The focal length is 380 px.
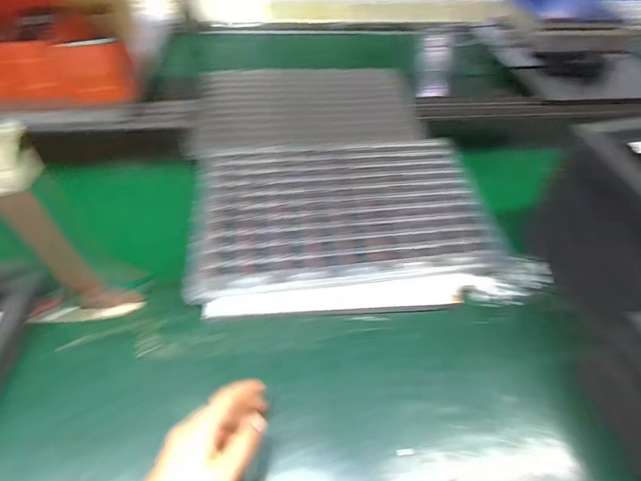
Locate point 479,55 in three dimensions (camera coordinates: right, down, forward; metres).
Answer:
(0.563, -0.655, 1.295)

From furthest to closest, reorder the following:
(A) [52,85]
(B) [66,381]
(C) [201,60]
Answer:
(C) [201,60] → (A) [52,85] → (B) [66,381]

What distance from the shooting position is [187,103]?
34.89 inches

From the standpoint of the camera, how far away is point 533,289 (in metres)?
0.557

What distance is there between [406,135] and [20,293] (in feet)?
2.442

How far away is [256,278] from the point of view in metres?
0.535

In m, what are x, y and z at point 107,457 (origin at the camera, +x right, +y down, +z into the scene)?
(-0.246, 0.252, 0.468)

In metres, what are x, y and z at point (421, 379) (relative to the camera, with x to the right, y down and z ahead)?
(0.137, 0.187, 0.498)

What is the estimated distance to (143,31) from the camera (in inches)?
44.11

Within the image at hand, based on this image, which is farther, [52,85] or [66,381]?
[52,85]

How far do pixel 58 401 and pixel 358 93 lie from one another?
76.2 cm

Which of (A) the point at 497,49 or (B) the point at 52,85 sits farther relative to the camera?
(A) the point at 497,49

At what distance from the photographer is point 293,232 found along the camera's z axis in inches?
22.40

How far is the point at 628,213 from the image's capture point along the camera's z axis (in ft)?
1.504

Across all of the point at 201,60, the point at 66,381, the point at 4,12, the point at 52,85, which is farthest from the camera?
the point at 201,60

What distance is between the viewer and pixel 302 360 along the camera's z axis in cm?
52.8

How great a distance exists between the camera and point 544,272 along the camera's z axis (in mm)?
583

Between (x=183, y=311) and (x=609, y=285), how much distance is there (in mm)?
618

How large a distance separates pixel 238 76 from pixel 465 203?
584 mm

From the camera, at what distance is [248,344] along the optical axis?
1.699ft

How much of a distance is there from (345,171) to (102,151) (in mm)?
500

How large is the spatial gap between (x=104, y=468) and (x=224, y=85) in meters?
0.739
